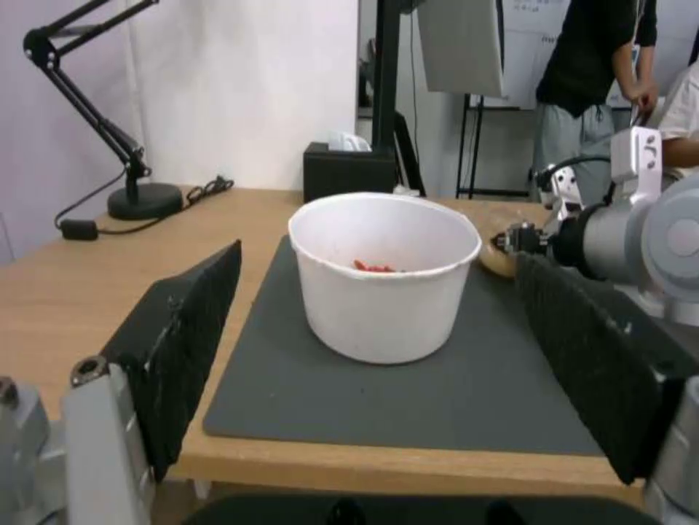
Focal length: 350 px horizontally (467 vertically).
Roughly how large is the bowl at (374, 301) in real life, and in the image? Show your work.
Physical span ≈ 22.0 cm
Edges: (365, 362), (390, 194)
Apparent span = sqrt((390 - 365)^2 + (362 - 194)^2) = 170 px
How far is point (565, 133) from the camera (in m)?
1.993
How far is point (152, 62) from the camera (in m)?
0.829
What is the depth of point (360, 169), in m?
0.759
